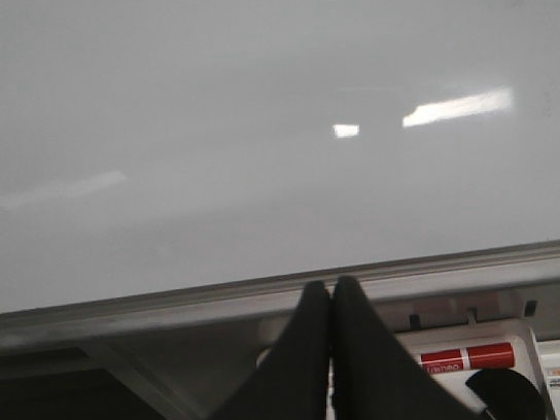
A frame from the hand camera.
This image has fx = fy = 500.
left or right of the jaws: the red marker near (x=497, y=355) The red marker near (x=497, y=355)? right.
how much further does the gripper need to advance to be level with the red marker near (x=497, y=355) Approx. 19.1 centimetres.
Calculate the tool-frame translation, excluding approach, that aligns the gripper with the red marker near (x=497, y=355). Move 11.8 centimetres to the right and 17.1 centimetres down.
